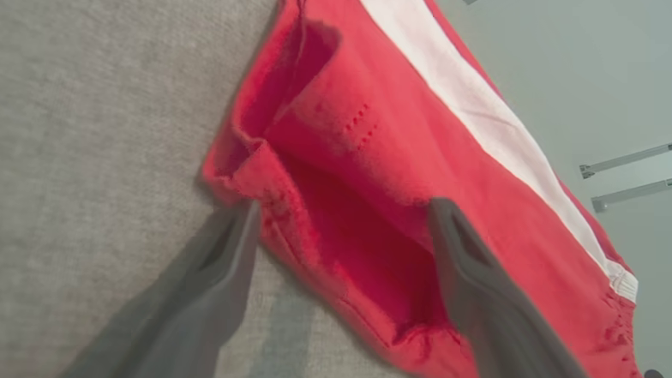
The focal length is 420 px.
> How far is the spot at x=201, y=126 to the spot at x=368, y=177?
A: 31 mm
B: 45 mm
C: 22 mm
B
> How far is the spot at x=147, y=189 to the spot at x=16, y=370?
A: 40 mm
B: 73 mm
A
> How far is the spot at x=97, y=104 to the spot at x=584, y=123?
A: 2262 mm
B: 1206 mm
B
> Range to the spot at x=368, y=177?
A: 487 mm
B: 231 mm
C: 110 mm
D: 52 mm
C
